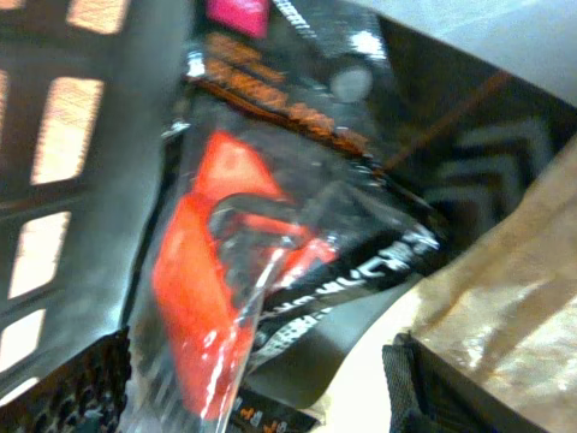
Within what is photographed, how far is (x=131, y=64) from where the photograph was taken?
89 millimetres

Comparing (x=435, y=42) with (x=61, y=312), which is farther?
(x=61, y=312)

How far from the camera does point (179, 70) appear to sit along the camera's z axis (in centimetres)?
9.7

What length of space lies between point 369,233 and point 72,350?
11.4 cm

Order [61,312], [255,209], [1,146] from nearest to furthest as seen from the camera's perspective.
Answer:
[1,146] → [255,209] → [61,312]

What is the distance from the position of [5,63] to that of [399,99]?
0.078 meters

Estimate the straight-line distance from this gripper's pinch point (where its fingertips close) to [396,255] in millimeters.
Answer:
42

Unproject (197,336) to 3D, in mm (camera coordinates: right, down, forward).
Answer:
(-23, 30, 96)

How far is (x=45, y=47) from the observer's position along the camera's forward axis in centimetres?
6.8

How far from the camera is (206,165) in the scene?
0.312 ft

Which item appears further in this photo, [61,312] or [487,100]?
[61,312]

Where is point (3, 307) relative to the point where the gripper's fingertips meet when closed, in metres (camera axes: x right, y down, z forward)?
(-0.067, -0.010, 0.001)

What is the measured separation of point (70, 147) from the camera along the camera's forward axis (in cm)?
8.7

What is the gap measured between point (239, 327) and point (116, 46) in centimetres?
7.1

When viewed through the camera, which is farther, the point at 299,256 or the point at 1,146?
the point at 299,256

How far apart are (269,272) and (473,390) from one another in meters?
0.046

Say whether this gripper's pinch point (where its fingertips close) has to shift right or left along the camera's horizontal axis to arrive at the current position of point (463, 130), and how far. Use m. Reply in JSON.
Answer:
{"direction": "right", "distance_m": 0.047}

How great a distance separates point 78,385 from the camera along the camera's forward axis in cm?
7.0

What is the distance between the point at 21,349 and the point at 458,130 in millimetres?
135

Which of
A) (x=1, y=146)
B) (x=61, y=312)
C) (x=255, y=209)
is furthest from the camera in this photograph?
(x=61, y=312)

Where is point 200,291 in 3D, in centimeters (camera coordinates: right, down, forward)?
(-2.2, 1.8, 9.4)

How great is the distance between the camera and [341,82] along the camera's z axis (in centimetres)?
9.0

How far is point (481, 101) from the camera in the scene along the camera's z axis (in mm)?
85

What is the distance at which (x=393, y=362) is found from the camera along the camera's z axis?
93mm

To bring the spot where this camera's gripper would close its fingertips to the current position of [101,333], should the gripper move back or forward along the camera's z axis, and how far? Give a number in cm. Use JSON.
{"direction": "forward", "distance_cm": 4.1}

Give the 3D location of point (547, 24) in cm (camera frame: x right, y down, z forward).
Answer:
(5.0, -3.7, 7.9)

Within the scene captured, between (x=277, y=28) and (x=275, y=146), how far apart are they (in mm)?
26
